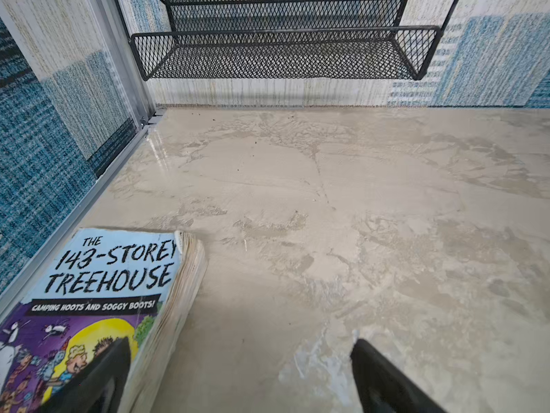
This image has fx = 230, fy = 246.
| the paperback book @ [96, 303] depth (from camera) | 159mm |
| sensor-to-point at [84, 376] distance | 62mm |
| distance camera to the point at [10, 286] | 213mm |
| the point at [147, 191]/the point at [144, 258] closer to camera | the point at [144, 258] |
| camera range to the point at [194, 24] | 349mm |
